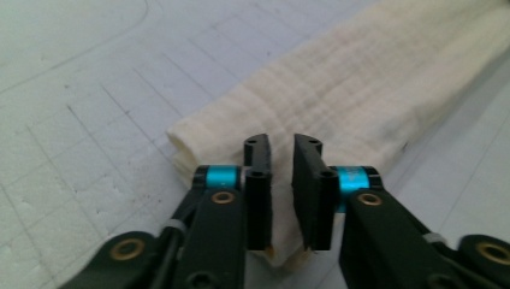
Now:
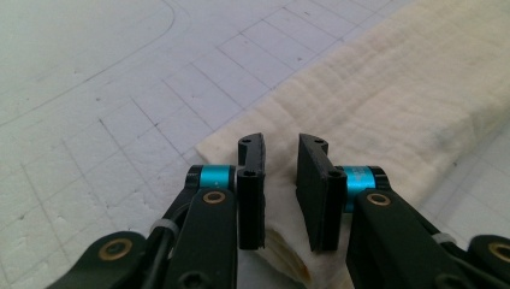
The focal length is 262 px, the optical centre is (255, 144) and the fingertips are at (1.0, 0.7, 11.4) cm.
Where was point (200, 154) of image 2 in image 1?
[172, 142]
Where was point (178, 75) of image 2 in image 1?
[150, 65]
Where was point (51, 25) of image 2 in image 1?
[15, 10]
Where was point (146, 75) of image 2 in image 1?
[117, 64]
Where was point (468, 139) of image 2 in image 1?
[412, 129]
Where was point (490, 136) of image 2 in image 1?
[434, 126]
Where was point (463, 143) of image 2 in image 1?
[408, 133]
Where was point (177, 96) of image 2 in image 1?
[148, 86]
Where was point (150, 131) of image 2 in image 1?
[121, 119]
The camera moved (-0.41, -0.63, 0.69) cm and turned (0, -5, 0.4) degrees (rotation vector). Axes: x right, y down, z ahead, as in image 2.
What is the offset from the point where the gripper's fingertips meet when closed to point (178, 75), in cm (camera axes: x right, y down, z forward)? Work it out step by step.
Same point in image 1: (150, 65)
Lens distortion: small
Without the rotation = (150, 65) rotated by (0, 5, -0.4) degrees = (175, 68)
Parallax in y = 68 − 75 = -7 px, too small to triangulate
Depth ≈ 15.0 cm
Right of the camera = (x − centre x) × depth ÷ focal length = (178 − 255) × 15.0 ÷ 262 = -4.4 cm
Down from the camera = (y − centre y) × depth ÷ focal length = (75 − 144) × 15.0 ÷ 262 = -4.0 cm
From the fingertips = (right, down, depth) − fingertips = (-4.4, -4.0, 15.0) − (1.0, 0.7, 11.4) = (-5.4, -4.7, 3.6) cm
Would closing now pinch that exact spot? no
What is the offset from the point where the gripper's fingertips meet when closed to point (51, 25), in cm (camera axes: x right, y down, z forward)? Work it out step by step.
Same point in image 1: (15, 10)
Lens distortion: small
Without the rotation = (15, 10) rotated by (0, 5, -0.4) degrees = (53, 21)
Parallax in y = 21 − 25 = -4 px, too small to triangulate
Depth ≈ 17.8 cm
Right of the camera ≈ -14.0 cm
Down from the camera ≈ -8.2 cm
From the fingertips = (right, down, depth) − fingertips = (-14.0, -8.2, 17.8) − (1.0, 0.7, 11.4) = (-15.0, -8.9, 6.4) cm
Would closing now pinch that exact spot? no
